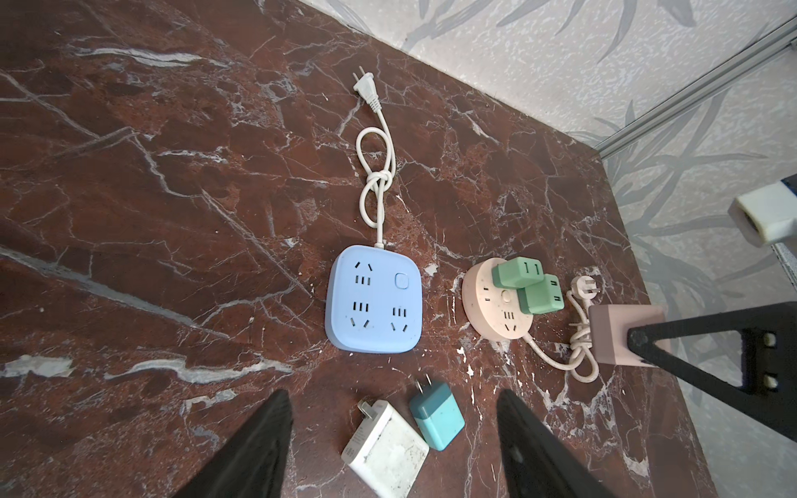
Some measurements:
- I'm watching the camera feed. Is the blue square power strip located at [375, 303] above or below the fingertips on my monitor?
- above
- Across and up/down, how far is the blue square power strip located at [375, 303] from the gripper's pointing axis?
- left: 1.9cm and down: 8.4cm
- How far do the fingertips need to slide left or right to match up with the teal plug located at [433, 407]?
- right: 3.8cm
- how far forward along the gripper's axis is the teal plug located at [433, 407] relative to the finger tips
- 11.8cm
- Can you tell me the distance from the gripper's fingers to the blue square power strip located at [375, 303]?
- 18.6cm
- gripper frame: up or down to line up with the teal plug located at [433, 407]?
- down
